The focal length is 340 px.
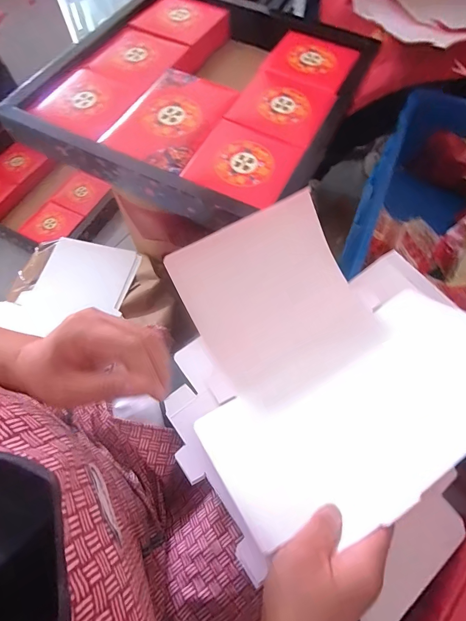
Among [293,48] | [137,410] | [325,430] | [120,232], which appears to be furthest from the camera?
[120,232]

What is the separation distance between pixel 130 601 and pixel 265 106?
1.827 feet

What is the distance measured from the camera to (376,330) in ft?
1.263

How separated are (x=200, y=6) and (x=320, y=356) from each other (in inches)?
26.55

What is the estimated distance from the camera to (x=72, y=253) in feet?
2.430

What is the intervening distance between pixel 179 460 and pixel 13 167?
106.5cm

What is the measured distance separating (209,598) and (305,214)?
0.392 m

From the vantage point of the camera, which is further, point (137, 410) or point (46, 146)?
point (46, 146)

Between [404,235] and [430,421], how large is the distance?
1.336ft

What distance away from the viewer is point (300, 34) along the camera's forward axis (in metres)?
0.581

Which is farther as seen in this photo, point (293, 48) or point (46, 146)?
point (293, 48)

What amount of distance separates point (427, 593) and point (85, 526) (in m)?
0.298

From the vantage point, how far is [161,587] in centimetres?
31.2

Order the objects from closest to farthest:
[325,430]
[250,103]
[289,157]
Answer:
1. [325,430]
2. [289,157]
3. [250,103]

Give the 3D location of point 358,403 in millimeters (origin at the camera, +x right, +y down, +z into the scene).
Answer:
(121, 90, 328)

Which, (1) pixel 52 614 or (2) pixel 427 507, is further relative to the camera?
(2) pixel 427 507

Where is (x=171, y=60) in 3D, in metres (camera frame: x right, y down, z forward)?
(-0.100, -0.406, 0.541)

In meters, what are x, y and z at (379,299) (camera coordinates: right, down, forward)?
(0.179, -0.014, 0.417)

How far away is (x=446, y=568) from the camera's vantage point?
30.1 cm

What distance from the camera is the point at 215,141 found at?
0.456 m

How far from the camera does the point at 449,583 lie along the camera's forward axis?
0.291 metres

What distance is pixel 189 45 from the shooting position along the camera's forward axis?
562 millimetres

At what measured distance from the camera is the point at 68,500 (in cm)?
17.6
